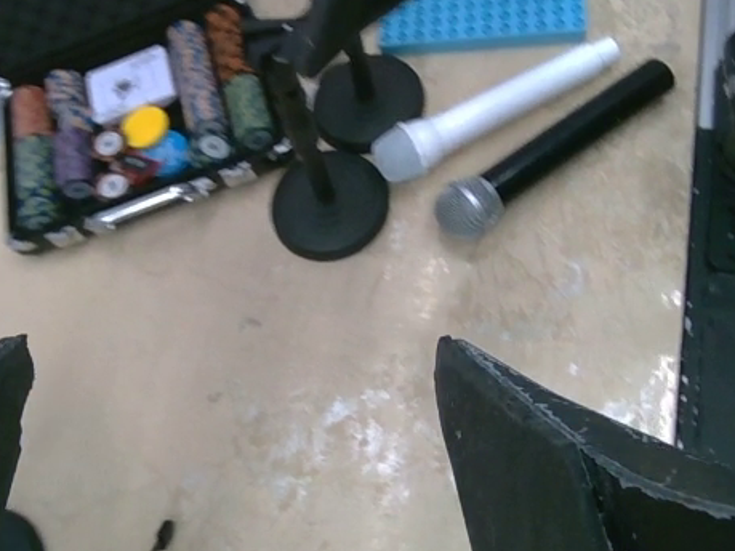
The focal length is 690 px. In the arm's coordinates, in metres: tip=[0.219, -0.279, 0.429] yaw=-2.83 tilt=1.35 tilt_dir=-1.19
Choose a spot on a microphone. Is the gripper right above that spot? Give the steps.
Microphone: at (471, 201)
Going straight down, the gripper lands at: (414, 532)
Error right in the image ≈ 0.073 m
Error up in the image ≈ 0.237 m
Image right, in the arm's axes = (cos(yaw), sin(yaw)) = (cos(-2.83), sin(-2.83)) = (-0.952, -0.307)
Image up, in the arm's axes = (-sin(yaw), cos(yaw)) = (0.307, -0.952)
Move = error right * image right + error up * image up = 0.073 * (-0.952, -0.307) + 0.237 * (0.307, -0.952) = (0.003, -0.248) m
Target = tip + move = (0.219, -0.279) + (0.003, -0.248) = (0.222, -0.527) m
Distance to move = sqrt(0.003^2 + (-0.248)^2) = 0.248 m
Lined up (within 0.02 m)? 0.248 >= 0.02, so no
